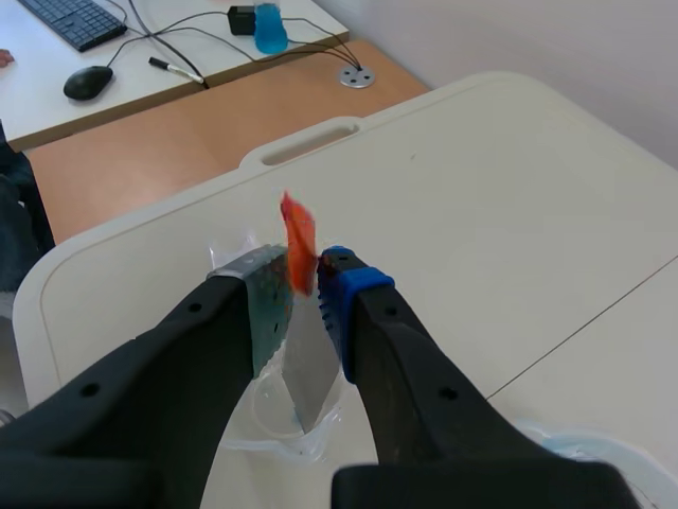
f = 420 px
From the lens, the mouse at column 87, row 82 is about 74 centimetres away.
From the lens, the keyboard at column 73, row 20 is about 88 centimetres away.
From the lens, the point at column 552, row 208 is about 35 centimetres away.
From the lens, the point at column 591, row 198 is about 35 centimetres away.
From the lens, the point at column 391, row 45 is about 84 centimetres away.
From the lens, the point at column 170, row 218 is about 33 centimetres away.
